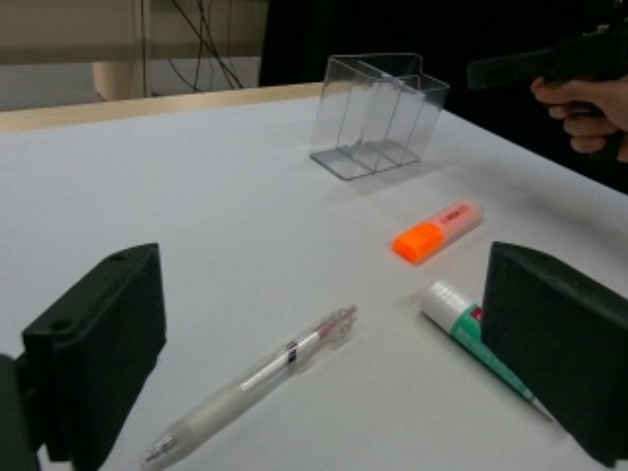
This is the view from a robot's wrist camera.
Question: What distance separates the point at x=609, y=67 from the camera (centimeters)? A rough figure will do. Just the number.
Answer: 36

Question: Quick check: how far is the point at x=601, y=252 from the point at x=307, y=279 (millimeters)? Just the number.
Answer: 301

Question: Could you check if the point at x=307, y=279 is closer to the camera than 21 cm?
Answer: no

